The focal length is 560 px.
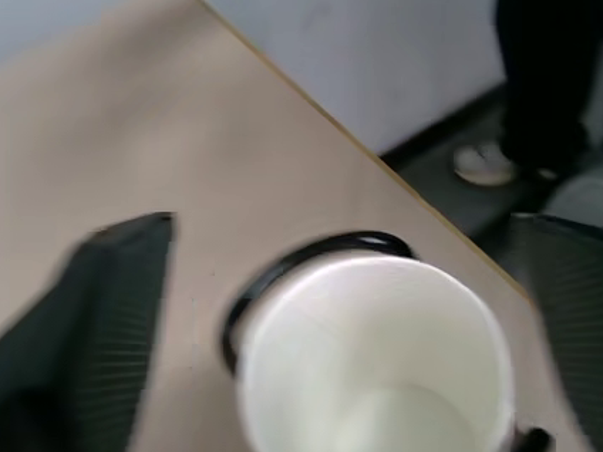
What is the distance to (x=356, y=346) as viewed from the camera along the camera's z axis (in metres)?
0.206

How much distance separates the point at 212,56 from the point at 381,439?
333 millimetres

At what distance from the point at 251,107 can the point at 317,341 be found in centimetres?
24.3

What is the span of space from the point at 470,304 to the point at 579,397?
88 mm

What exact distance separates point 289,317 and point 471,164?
3.207ft

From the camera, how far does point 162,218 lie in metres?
0.098

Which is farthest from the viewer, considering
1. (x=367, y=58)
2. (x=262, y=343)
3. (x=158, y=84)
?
(x=367, y=58)

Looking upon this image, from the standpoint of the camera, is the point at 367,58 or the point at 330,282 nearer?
the point at 330,282

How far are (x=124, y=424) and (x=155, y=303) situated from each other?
20 millimetres

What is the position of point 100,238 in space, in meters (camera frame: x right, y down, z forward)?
(-0.029, 0.002, 0.080)

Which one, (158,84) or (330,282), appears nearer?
(330,282)

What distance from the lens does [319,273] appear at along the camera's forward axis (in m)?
0.184

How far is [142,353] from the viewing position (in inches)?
3.27

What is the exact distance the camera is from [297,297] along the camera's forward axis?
0.186 meters

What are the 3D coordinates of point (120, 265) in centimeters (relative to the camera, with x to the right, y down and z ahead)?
(-2.4, 0.5, 7.5)

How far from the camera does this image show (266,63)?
1.398ft

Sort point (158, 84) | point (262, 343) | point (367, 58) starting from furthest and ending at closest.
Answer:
point (367, 58), point (158, 84), point (262, 343)

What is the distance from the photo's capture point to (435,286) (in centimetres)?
17.9

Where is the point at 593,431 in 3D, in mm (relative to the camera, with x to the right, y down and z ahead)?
(42, 29, 82)

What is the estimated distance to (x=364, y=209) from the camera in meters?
0.333

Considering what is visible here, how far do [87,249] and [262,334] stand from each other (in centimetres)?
11.3

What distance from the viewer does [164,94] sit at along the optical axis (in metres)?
0.431
